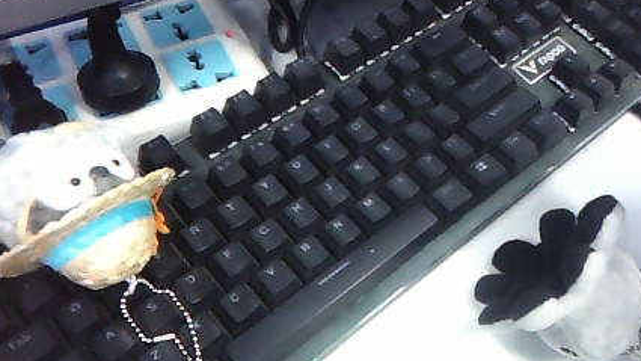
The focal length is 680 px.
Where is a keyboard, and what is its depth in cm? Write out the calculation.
Location: (331, 183)
Opposite edges: (278, 75), (400, 290)
Apparent size = √((400 − 278)² + (290 − 75)²) = 247 px
Physical size ≈ 13.0 cm
Depth = focal length × physical size / apparent size = 680 × 13.0 / 247 = 35.8 cm
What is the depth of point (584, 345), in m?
0.30
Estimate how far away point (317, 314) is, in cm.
30.0
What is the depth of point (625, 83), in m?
0.40
